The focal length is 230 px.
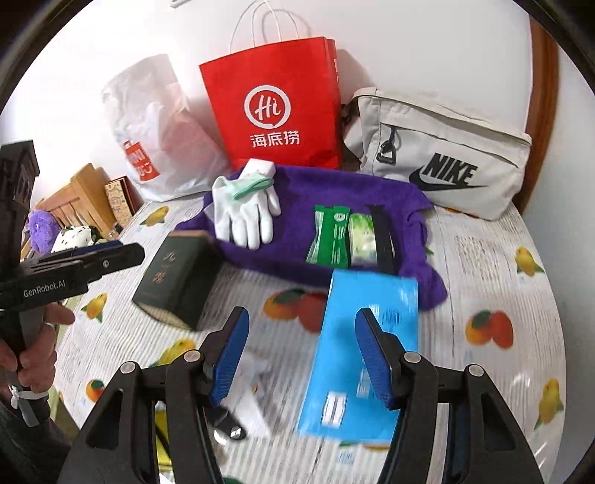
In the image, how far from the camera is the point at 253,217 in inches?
12.80

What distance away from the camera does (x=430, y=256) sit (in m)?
0.285

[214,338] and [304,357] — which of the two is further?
[304,357]

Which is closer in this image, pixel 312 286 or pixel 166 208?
pixel 312 286

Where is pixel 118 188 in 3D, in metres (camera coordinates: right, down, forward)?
(-0.709, -0.248, 0.649)

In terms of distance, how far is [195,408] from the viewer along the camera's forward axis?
0.051 metres

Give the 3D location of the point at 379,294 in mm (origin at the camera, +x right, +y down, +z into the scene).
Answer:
(70, 37, 197)

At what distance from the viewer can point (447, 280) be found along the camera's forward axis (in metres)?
0.257

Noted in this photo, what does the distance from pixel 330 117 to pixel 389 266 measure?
0.870ft

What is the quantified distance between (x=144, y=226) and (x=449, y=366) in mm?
599

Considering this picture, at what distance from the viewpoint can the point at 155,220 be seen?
0.429 meters

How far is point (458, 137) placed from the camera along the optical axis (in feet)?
0.869

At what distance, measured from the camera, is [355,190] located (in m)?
0.381

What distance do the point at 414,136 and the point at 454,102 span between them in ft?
0.396

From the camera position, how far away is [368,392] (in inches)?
5.67

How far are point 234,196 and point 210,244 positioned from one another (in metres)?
0.086

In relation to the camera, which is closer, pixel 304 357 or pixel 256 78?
pixel 304 357

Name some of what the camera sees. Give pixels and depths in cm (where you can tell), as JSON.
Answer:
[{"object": "purple towel", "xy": [335, 201], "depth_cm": 37.8}, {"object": "white plastic bag", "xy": [156, 130], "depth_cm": 31.2}, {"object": "blue tissue box", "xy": [357, 354]}, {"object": "dark green book", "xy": [179, 276], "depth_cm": 23.9}, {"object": "grey Nike pouch", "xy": [439, 156], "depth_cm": 28.6}, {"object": "black strap", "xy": [383, 238], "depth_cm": 28.1}]
